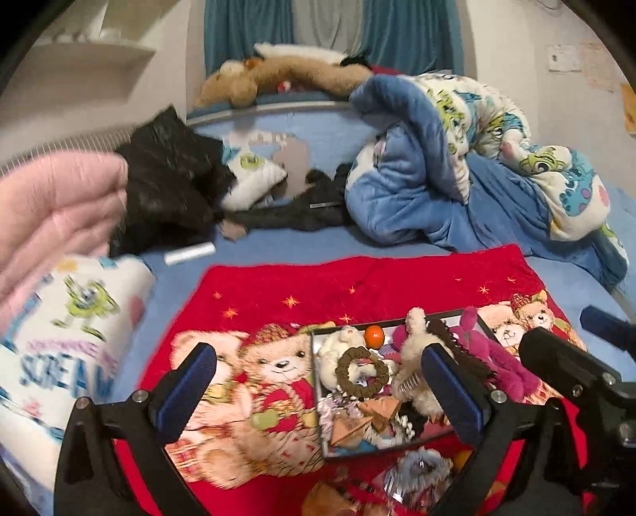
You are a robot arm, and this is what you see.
### distance camera the point at column 210, row 110
Roughly is fine.
887 millimeters.

### Checking: how far is the point at column 409, row 132 from my camera right now? Roughly is fine.
580 millimeters.

### Work out how far the point at column 204, row 256 is from the camera's viewpoint. Roughly is fine.
688 millimeters.

### From the camera's point of view, which is nearer: the point at column 281, row 346 or the point at column 253, row 288?
The point at column 281, row 346.

### What's the range from the camera to the point at column 192, row 101? Roughly is fine.
909 millimeters.

### I'm checking: the point at column 137, row 180 further than 1000 millimeters from the camera? Reply YES or NO.
NO.

